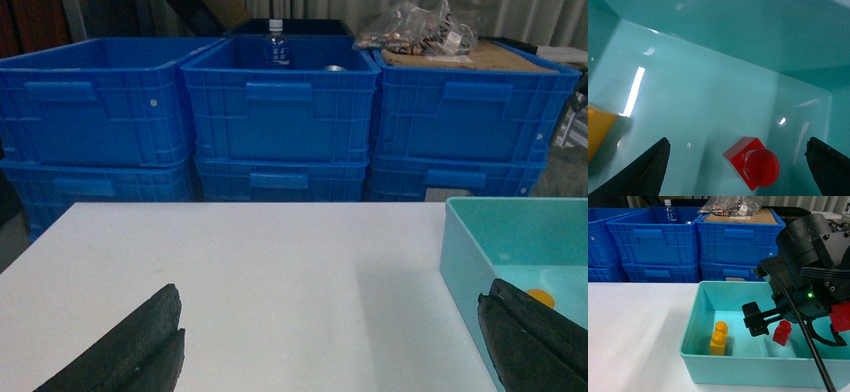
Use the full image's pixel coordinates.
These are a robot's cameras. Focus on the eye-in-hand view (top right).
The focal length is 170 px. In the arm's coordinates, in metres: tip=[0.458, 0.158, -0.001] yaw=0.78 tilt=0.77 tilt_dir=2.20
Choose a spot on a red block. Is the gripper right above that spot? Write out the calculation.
Red block: pixel (751, 161)
Going straight down, the gripper lands at: (719, 139)
Error right in the picture ≈ 0.016 m
Error up in the picture ≈ -0.015 m
Picture right, in the arm's axes = (cos(yaw), sin(yaw)) = (cos(0.78), sin(0.78)) = (0.711, 0.703)
Picture up, in the arm's axes = (-sin(yaw), cos(yaw)) = (-0.703, 0.711)
Move = error right * picture right + error up * picture up = 0.016 * (0.711, 0.703) + (-0.015) * (-0.703, 0.711) = (0.022, 0.001) m
Target = tip + move = (0.458, 0.158) + (0.022, 0.001) = (0.480, 0.159) m
Distance to move = sqrt(0.022^2 + 0.001^2) = 0.022 m
Lined up (within 0.02 m)? 0.022 >= 0.02, so no
